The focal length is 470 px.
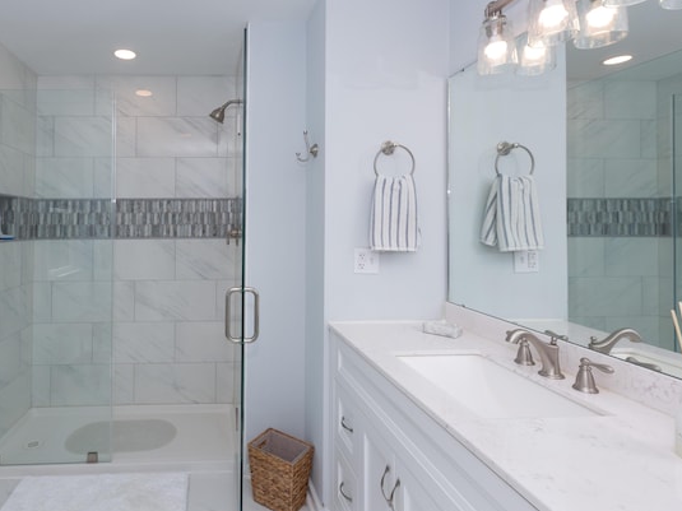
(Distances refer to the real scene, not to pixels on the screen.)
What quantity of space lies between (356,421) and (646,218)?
1126 mm

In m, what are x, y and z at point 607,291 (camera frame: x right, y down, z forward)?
(0.75, 0.10, 1.36)

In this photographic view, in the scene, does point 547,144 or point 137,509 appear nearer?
point 547,144

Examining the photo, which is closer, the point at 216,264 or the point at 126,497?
the point at 126,497

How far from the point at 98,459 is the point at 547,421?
2.56 meters

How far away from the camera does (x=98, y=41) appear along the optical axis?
2751 millimetres

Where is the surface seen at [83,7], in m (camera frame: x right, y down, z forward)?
(-1.29, -1.25, 2.32)

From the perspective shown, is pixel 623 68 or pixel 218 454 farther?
pixel 218 454

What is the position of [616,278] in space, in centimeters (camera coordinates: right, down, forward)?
(76, 6, 134)

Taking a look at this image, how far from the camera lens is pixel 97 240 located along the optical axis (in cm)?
271

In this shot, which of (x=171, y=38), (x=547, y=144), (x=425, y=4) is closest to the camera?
(x=547, y=144)

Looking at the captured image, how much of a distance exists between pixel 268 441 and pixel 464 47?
83.3 inches

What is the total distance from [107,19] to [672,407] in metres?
2.90

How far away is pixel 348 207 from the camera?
2161mm

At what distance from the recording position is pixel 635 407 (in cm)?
119

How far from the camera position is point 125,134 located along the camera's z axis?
3.43 metres

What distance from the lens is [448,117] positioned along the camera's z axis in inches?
86.7

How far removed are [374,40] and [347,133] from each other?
1.47 ft

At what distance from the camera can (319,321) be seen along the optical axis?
2239mm

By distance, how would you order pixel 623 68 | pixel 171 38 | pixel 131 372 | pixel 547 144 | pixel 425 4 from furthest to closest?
pixel 131 372
pixel 171 38
pixel 425 4
pixel 547 144
pixel 623 68

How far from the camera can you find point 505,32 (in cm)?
166

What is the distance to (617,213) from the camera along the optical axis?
1318mm

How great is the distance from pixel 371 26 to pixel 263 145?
0.81 m
